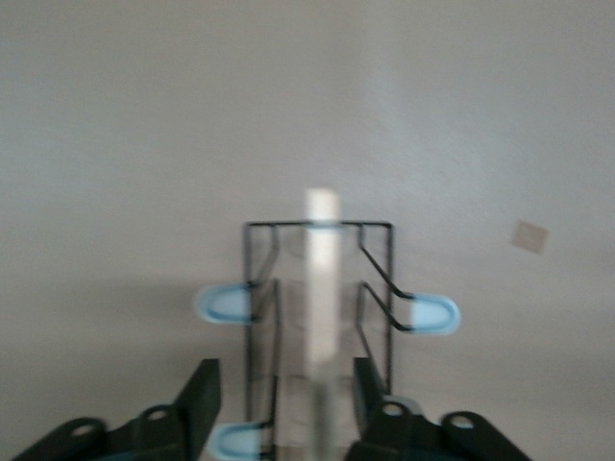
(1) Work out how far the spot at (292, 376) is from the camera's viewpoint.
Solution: ~34.0 cm.
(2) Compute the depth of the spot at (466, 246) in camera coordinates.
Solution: ~33.4 cm.
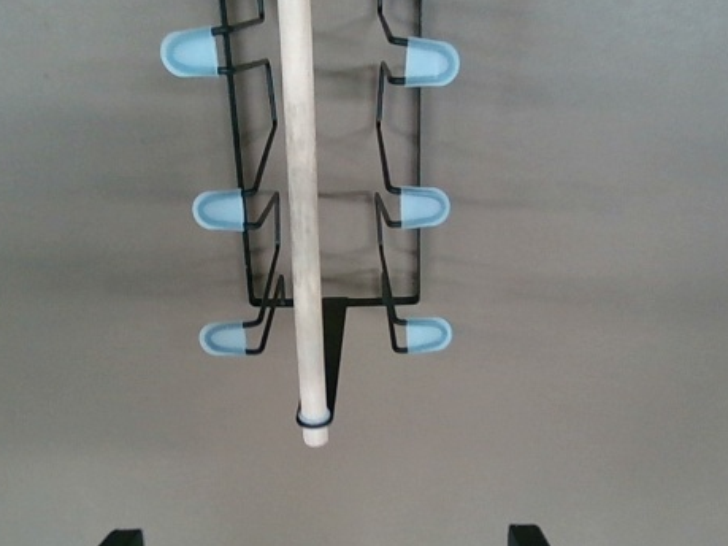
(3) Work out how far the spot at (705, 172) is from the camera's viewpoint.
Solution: ~44.4 cm.
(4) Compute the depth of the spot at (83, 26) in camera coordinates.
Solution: ~41.7 cm.
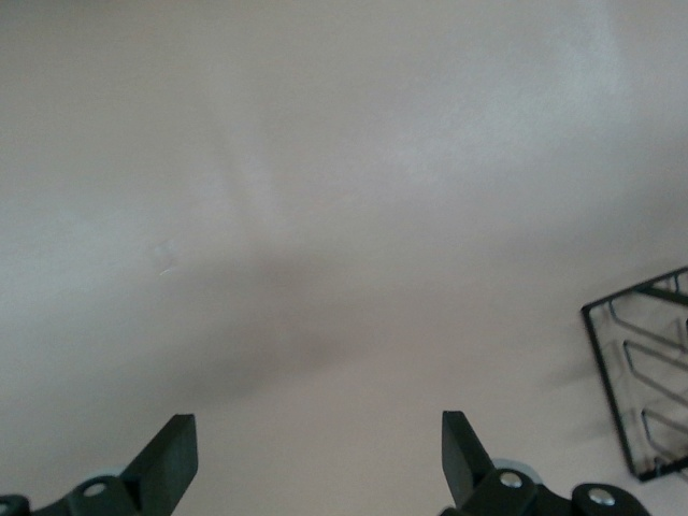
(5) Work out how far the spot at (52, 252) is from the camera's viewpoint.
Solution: ~42.9 cm.
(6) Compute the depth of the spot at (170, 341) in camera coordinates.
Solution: ~44.7 cm.
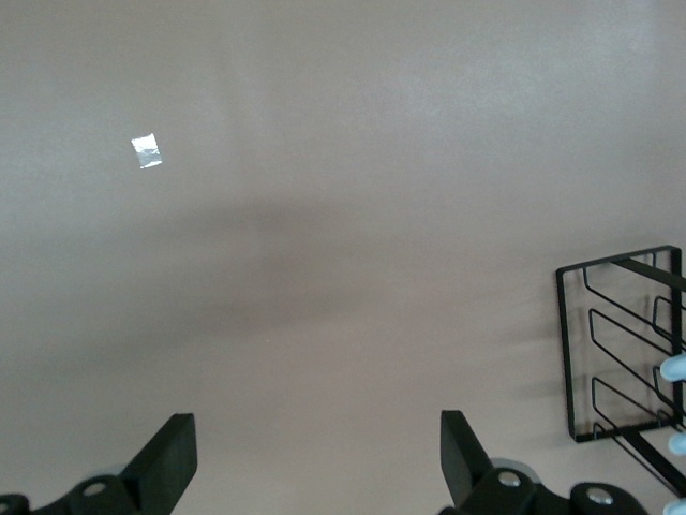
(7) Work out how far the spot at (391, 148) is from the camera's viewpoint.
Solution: ~42.3 cm.
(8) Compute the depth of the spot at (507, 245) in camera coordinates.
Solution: ~45.0 cm.
